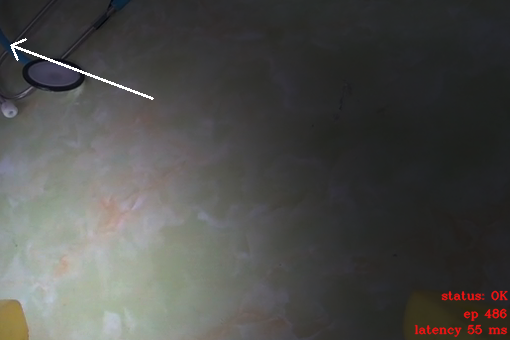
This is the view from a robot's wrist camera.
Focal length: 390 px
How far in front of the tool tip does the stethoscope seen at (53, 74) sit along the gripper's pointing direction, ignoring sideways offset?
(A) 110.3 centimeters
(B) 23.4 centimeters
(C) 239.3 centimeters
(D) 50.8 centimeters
B
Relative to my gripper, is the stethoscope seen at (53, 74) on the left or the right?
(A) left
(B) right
A
